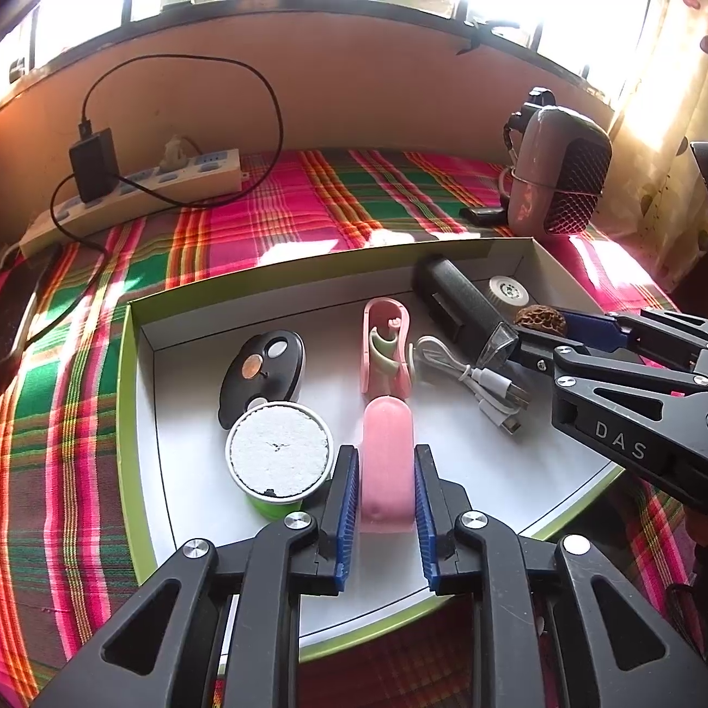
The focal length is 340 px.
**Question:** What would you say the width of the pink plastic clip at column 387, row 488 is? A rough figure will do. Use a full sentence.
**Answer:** A grasp on the pink plastic clip at column 387, row 488 requires a jaw opening of about 2 cm.

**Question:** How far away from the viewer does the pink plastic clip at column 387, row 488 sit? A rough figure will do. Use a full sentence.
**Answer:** Seen from the camera, the pink plastic clip at column 387, row 488 lies at a depth of 10 cm.

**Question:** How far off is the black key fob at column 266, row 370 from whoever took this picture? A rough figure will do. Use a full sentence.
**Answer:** The black key fob at column 266, row 370 appears at a camera distance of 13 cm.

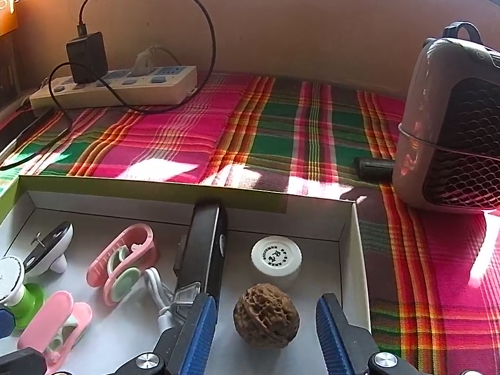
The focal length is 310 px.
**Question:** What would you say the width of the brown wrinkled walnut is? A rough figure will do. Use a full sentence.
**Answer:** A grasp on the brown wrinkled walnut requires a jaw opening of about 3 cm.

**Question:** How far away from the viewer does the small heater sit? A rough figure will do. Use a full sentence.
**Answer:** Seen from the camera, the small heater lies at a depth of 14 cm.

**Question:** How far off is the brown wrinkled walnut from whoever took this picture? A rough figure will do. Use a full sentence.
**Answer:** The brown wrinkled walnut appears at a camera distance of 13 cm.

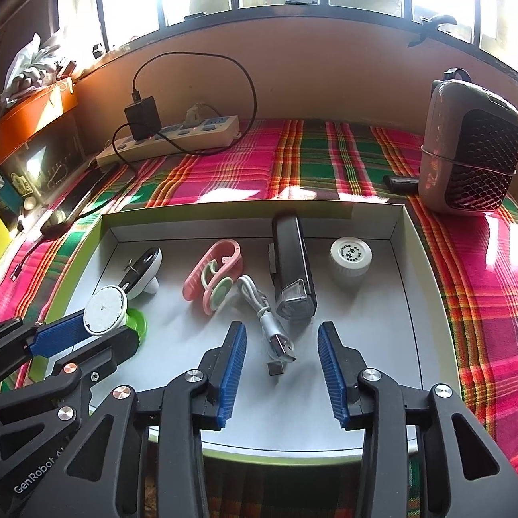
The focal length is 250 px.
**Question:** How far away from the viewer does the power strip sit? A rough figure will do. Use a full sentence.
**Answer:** Seen from the camera, the power strip lies at a depth of 29 cm.

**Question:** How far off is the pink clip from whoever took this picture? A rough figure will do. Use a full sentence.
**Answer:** The pink clip appears at a camera distance of 16 cm.

